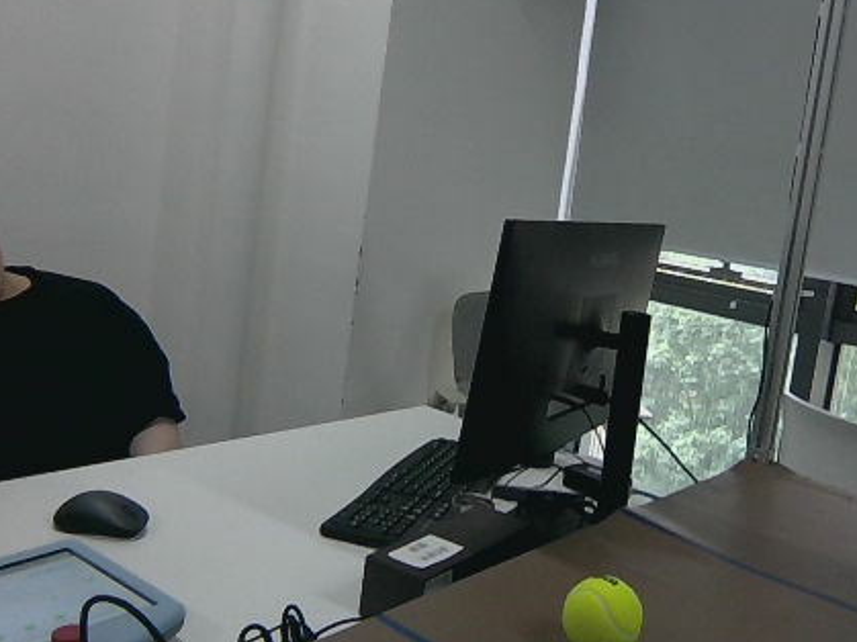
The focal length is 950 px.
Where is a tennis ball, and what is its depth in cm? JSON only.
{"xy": [602, 606], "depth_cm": 79.8}
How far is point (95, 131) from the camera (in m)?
2.437
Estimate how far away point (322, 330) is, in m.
2.499
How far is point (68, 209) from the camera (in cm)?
241.6
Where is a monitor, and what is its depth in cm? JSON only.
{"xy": [565, 328], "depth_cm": 124.7}
